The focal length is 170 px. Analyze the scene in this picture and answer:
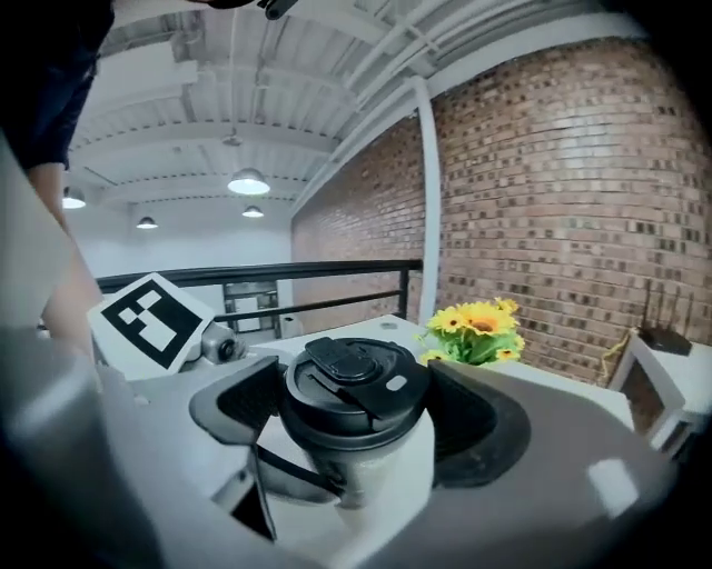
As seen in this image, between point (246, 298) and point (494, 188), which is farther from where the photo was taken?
point (246, 298)

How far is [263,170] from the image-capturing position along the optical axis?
111.04 inches

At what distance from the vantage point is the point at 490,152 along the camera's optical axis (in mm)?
677

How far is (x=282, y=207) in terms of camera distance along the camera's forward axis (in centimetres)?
449.0

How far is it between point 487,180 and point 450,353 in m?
1.05

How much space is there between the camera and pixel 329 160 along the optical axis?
2.09 m

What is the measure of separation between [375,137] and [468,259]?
1576 mm

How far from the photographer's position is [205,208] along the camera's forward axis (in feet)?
10.78

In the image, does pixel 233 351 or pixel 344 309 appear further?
pixel 344 309

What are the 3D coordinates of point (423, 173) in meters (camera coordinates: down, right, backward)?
(-0.804, 0.516, -1.104)

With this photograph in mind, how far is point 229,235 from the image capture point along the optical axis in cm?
379.7

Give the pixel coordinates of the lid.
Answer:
[353, 383]

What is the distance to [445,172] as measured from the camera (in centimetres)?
95.9

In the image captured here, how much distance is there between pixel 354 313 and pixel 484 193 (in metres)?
1.80

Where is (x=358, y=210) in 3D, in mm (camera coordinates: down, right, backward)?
(-792, 35, -1849)

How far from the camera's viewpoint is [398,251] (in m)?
1.40

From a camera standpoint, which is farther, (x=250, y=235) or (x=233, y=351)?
(x=250, y=235)

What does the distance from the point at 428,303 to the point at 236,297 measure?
4.76 meters
